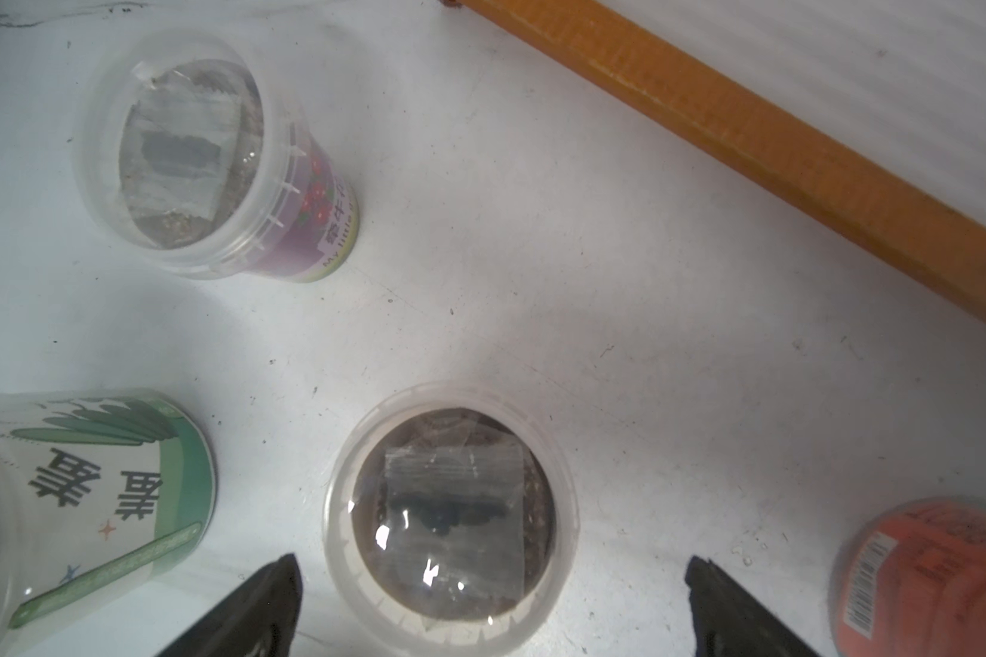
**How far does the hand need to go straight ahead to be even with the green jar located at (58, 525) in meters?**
~0.027 m

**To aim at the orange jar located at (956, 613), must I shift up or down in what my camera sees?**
down

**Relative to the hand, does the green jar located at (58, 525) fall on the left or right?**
left

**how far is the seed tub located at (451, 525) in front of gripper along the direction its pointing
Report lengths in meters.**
~0.015 m

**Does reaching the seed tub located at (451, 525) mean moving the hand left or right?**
left

